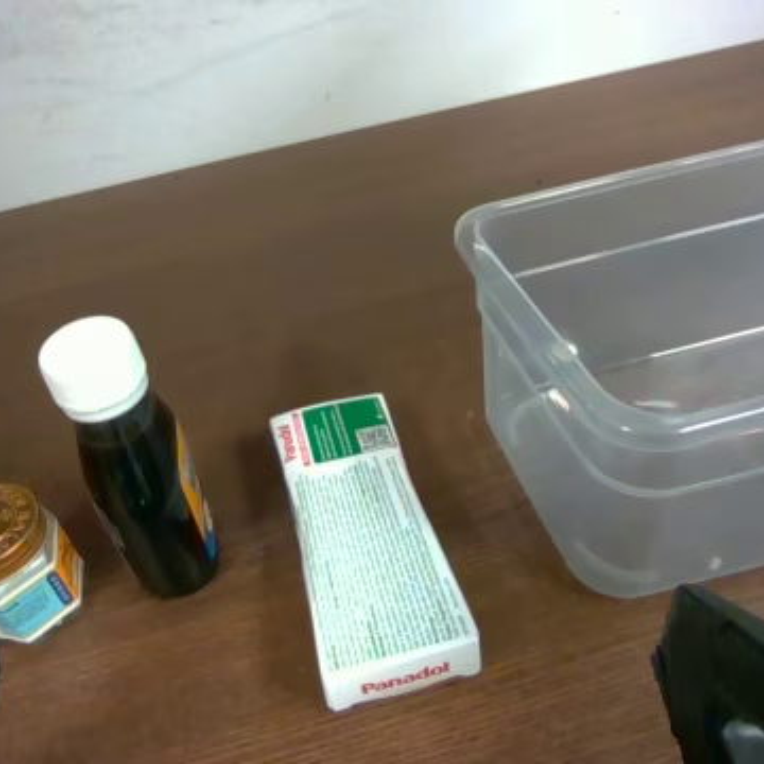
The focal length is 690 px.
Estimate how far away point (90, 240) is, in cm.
51.3
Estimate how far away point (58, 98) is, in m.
0.540
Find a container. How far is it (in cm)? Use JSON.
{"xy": [743, 298], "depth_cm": 32.5}
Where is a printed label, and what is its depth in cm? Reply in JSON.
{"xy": [192, 489], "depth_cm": 25.2}
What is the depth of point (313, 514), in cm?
25.8
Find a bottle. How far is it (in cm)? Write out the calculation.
Location: (130, 438)
Endpoints: (85, 476), (184, 436)
Size in pixels = √((184 - 85)² + (476 - 436)²) = 107 px
True size ≈ 3.5 cm
Depth = focal length · true size / size in pixels = 690 · 3.5 / 107 = 22.6 cm
